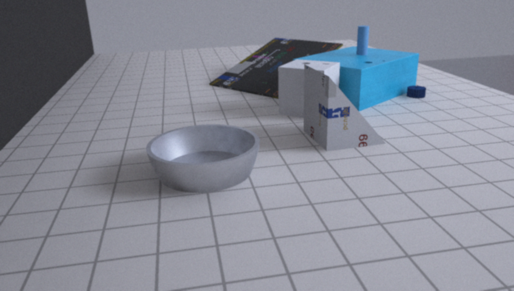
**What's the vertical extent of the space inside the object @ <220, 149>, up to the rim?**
1.2 inches

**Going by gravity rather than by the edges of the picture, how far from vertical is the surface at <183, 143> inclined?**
17 degrees

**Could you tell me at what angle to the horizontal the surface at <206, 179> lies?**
73 degrees

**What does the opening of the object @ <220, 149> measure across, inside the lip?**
4.4 inches

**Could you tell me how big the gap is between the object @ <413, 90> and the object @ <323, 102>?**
6.8 inches

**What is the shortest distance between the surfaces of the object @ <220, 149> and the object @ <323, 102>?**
3.4 inches

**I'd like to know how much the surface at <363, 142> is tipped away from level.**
90 degrees

